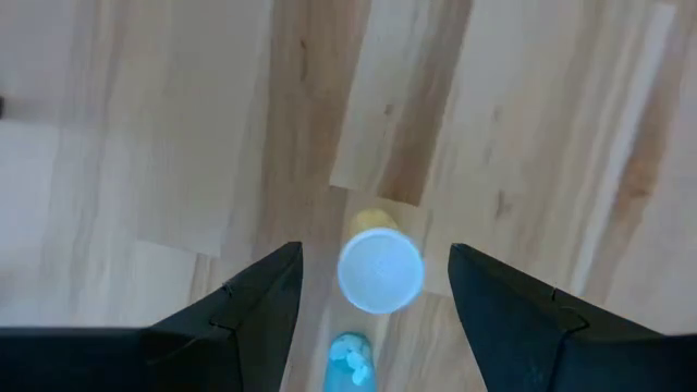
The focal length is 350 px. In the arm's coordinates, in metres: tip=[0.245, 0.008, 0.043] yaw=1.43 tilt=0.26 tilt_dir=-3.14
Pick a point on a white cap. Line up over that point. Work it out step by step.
White cap: pixel (383, 281)
Spot straight below the gripper: (383, 259)
Gap right in the picture: about 0.000 m
Gap up in the picture: about -0.007 m
Picture right, in the arm's axes = (cos(yaw), sin(yaw)) = (cos(1.43), sin(1.43)) = (0.140, 0.990)
Picture up, in the arm's axes = (-sin(yaw), cos(yaw)) = (-0.990, 0.140)
Move = gap right * picture right + gap up * picture up = 0.000 * (0.140, 0.990) + (-0.007) * (-0.990, 0.140) = (0.007, -0.001) m
Goal = tip + move = (0.245, 0.008) + (0.007, -0.001) = (0.252, 0.007) m
Distance to move = sqrt(0.007^2 + (-0.001)^2) = 0.007 m
Lined up before the move (within 0.02 m)? 0.007 < 0.02, so yes
